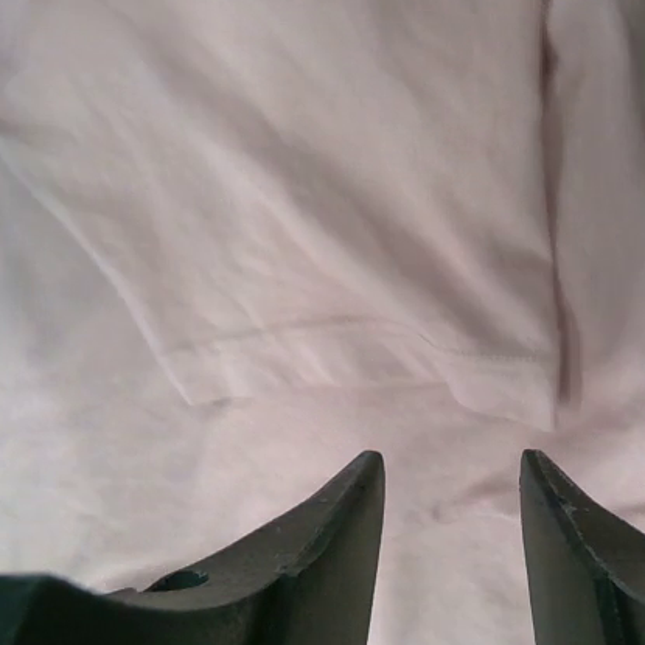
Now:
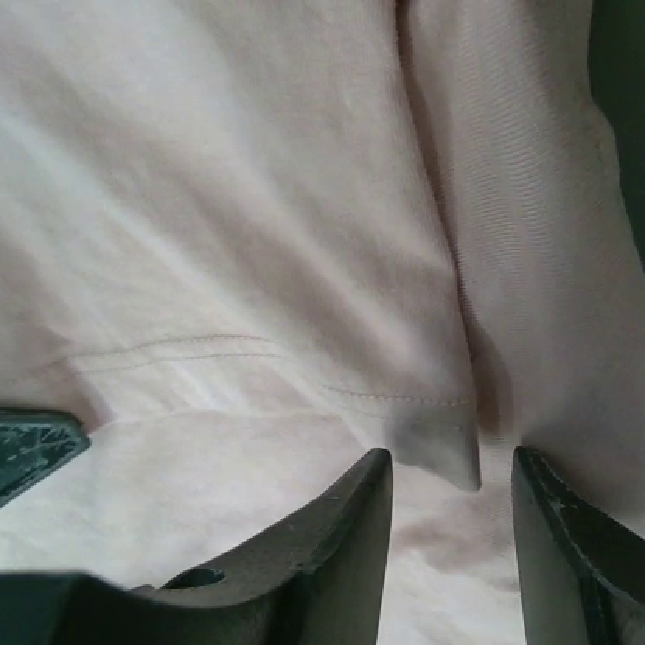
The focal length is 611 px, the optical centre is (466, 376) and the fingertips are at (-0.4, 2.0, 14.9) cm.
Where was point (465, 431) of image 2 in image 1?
[552, 382]
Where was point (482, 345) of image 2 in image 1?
[568, 316]
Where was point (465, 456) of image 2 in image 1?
[550, 401]
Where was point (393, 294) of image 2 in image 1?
[507, 276]
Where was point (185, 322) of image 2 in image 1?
[319, 308]
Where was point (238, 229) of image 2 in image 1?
[385, 228]
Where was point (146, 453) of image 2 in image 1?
[255, 426]
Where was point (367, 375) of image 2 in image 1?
[477, 339]
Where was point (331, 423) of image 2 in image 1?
[426, 391]
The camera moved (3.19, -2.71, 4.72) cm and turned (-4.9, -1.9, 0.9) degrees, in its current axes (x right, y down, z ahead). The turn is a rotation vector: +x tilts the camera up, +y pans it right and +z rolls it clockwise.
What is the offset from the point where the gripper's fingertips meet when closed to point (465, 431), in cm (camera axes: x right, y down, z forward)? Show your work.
In image 1: (552, 382)
Lens distortion: small
Corrected for the turn = (552, 382) rotated by (4.9, 1.9, -0.9) degrees = (573, 328)
Disparity in x = 573 - 465 = 108 px
Pixels from centre = 573 - 466 = 107 px
Depth = (focal length * move right - pixels from centre * move ahead) / disparity = (611 * 3.19 - 107 * 4.72) / 108 = (1949.09 - 505.04) / 108 = 1444.05 / 108 = 13.4 cm
Right of the camera = (x - centre x) * depth / focal length = (465 - 466) * 13.4 / 611 = 0.0 cm
Down from the camera = (y - centre y) * depth / focal length = (431 - 376) * 13.4 / 611 = 1.2 cm
From the fingertips = (right, down, depth) - fingertips = (0.0, 1.2, 13.4) - (-0.4, 2.0, 14.9) = (0.4, -0.8, -1.5) cm
Is that point where the fingertips would close? maybe
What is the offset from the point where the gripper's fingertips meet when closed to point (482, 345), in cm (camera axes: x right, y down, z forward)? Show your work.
In image 1: (568, 316)
Lens distortion: small
Corrected for the turn = (568, 316) rotated by (4.9, 1.9, -0.9) degrees = (589, 260)
Disparity in x = 589 - 482 = 107 px
Pixels from centre = 589 - 466 = 123 px
Depth = (focal length * move right - pixels from centre * move ahead) / disparity = (611 * 3.19 - 123 * 4.72) / 107 = (1949.09 - 580.56) / 107 = 1368.53 / 107 = 12.8 cm
Right of the camera = (x - centre x) * depth / focal length = (482 - 466) * 12.8 / 611 = 0.3 cm
Down from the camera = (y - centre y) * depth / focal length = (345 - 376) * 12.8 / 611 = -0.6 cm
From the fingertips = (right, down, depth) - fingertips = (0.3, -0.6, 12.8) - (-0.4, 2.0, 14.9) = (0.7, -2.6, -2.1) cm
Is that point where the fingertips would close? no
